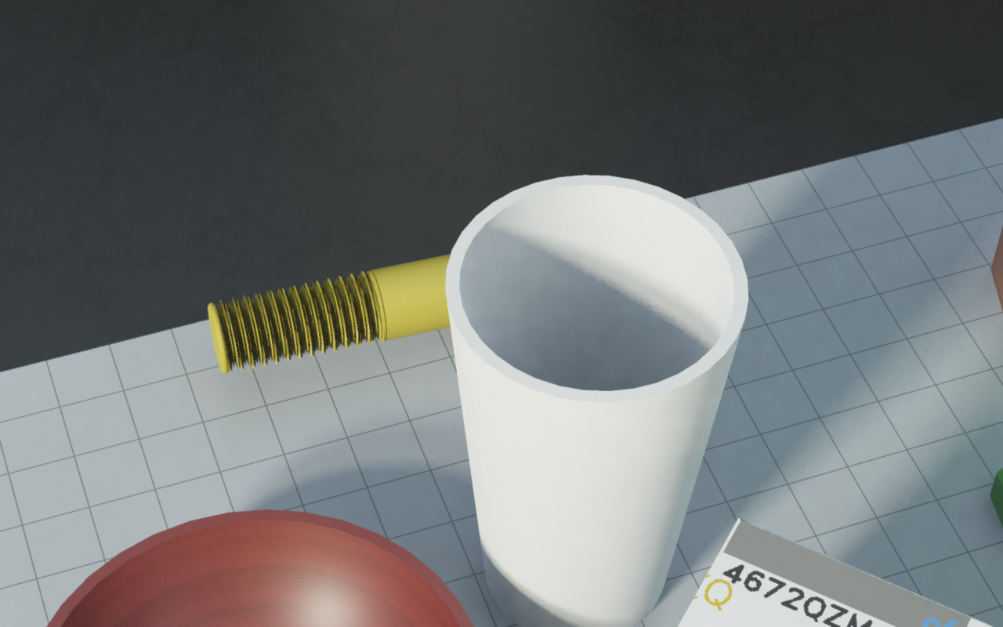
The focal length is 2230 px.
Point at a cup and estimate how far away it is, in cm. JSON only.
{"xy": [593, 325], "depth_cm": 53.2}
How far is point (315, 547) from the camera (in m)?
0.535
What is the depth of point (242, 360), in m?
0.587
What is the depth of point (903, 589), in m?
0.474
